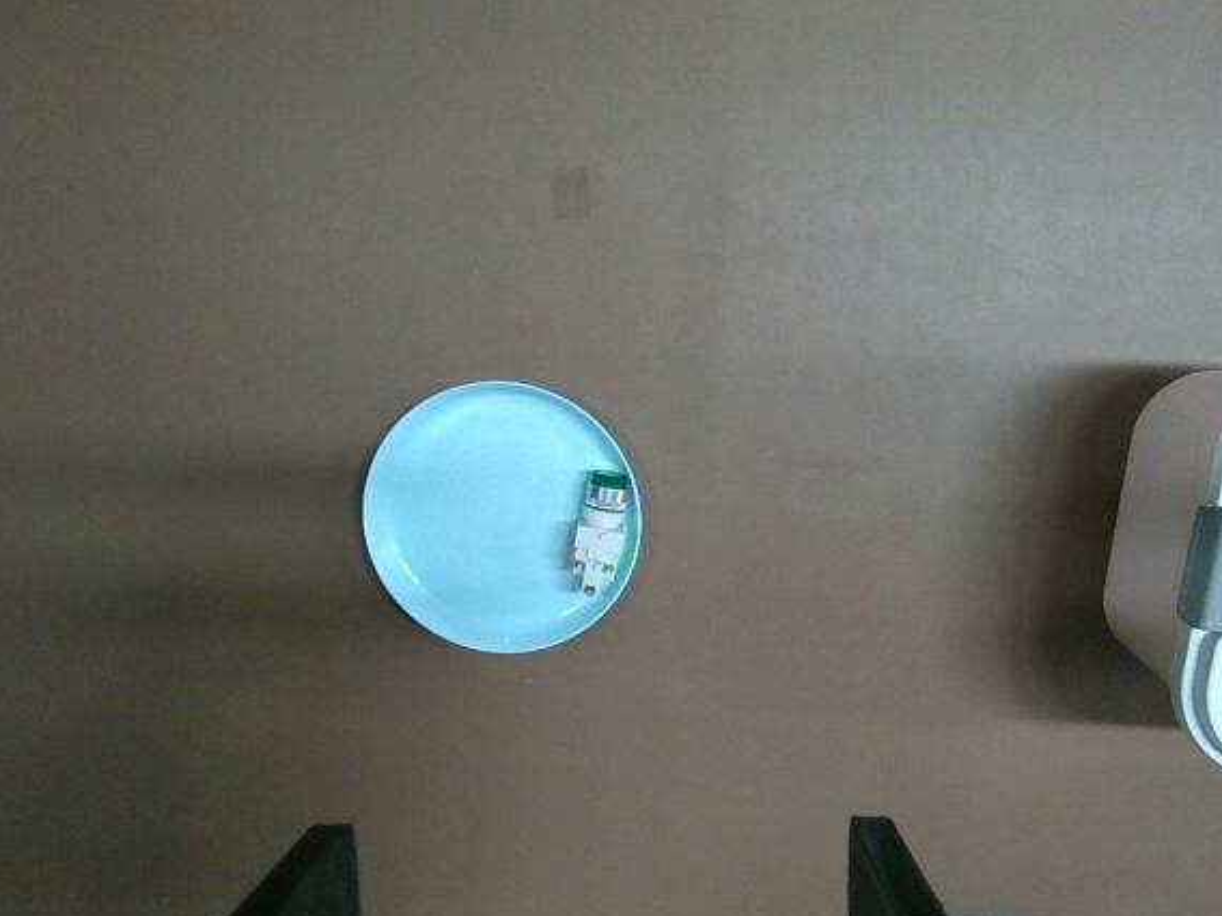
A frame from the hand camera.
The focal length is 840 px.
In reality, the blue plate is 0.185m wide.
